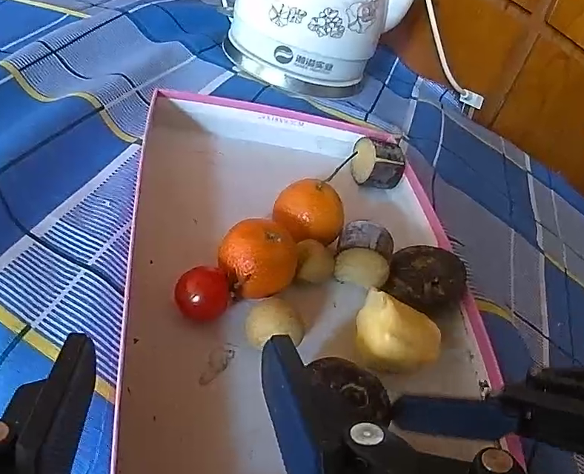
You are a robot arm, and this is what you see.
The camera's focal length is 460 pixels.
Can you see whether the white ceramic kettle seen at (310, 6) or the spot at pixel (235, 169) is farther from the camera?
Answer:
The white ceramic kettle seen at (310, 6)
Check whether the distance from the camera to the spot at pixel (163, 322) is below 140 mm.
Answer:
No
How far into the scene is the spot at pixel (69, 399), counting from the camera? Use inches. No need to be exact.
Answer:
3 in
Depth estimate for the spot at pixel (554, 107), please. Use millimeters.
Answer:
526 mm
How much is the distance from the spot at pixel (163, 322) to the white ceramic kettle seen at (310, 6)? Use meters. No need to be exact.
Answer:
0.30 m
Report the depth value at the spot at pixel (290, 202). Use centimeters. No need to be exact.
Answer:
25 cm
